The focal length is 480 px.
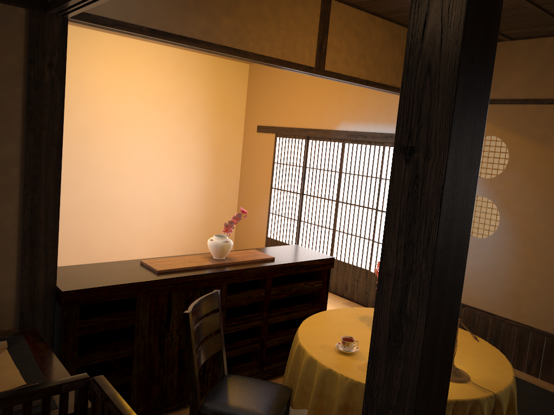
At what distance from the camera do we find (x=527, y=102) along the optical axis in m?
4.39

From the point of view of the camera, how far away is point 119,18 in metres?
2.72

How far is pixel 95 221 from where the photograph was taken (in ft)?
20.9

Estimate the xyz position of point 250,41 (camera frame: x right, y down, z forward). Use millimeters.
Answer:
(-181, -1050, 3315)

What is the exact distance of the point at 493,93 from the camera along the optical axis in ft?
15.2

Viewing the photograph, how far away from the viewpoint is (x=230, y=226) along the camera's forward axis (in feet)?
11.8

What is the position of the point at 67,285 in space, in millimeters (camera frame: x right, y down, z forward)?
(-1194, 523, 2739)

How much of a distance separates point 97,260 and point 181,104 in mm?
2476

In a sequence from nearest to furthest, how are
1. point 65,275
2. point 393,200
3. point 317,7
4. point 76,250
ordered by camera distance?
1. point 393,200
2. point 65,275
3. point 317,7
4. point 76,250

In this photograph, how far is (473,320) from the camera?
15.7ft

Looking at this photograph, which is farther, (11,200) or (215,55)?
(215,55)

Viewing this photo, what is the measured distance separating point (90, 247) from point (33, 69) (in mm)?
4324

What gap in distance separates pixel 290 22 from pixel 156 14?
1.07m

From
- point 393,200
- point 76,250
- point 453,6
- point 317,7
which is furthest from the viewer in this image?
point 76,250

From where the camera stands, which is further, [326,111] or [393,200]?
[326,111]

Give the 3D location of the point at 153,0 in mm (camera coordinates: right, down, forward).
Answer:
(-730, -1140, 2832)

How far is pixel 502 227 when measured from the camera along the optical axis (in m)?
4.56

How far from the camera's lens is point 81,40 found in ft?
19.5

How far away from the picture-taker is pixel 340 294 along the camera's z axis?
6.20 meters

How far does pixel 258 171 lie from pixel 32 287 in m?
4.99

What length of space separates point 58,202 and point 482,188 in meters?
3.83

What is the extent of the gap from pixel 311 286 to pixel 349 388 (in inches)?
56.9

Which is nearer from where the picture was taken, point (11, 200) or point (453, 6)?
point (453, 6)
